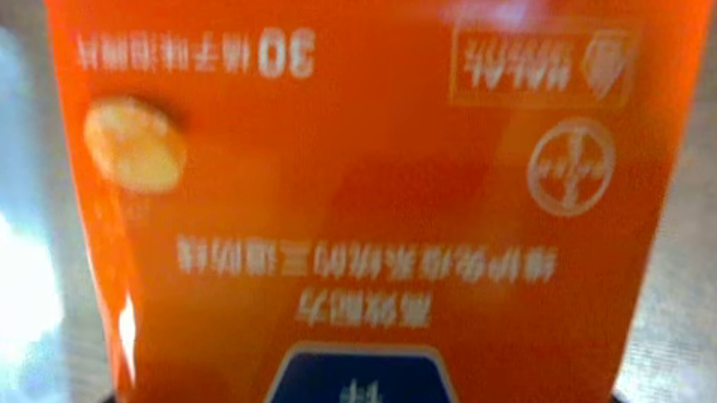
quick q: the box at column 372, row 167 under 8 cm from the cam?
yes
Which lies at a shorter distance from the camera: point column 72, row 291 or point column 444, row 77?
The nearer one is point column 444, row 77.
From the viewpoint of this shot, is point column 102, row 93 under 10 cm away?
yes
